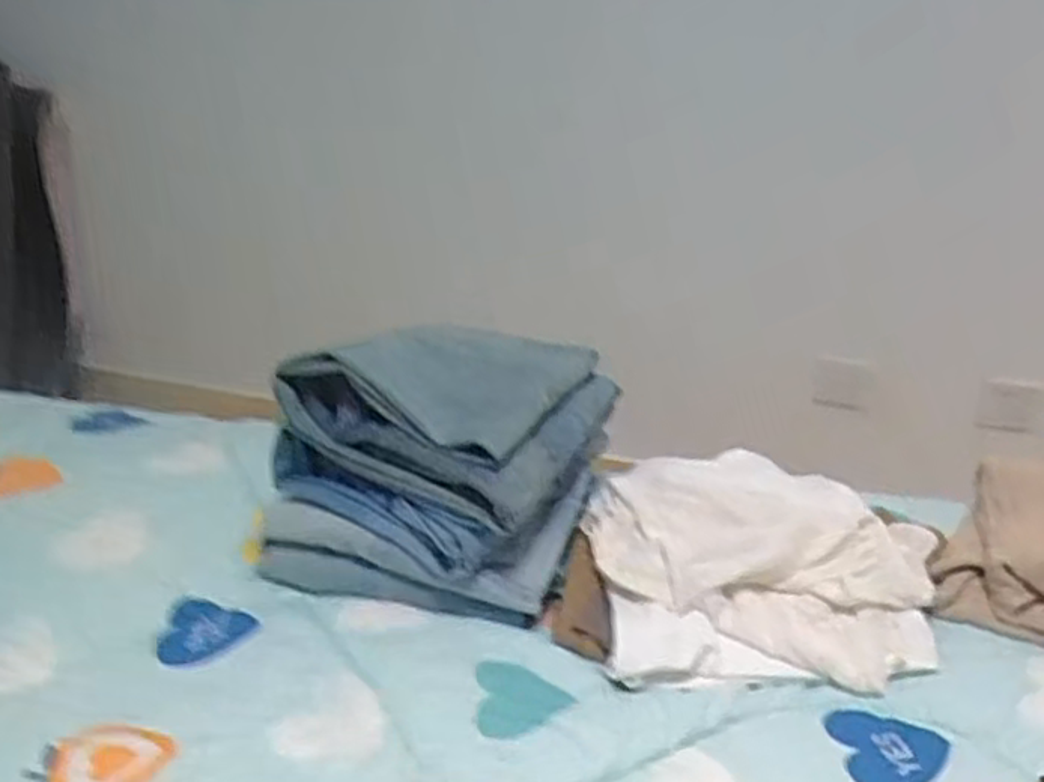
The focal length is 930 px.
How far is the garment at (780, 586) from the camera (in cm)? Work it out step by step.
Endpoints: (582, 530), (939, 541)
Actual span ~ 33.1 cm
Span in pixels = sqrt((939 - 582)**2 + (541 - 530)**2) = 357 px
Distance from the camera = focal length * actual span / span in pixels = 930 * 33.1 / 357 = 86.2 cm
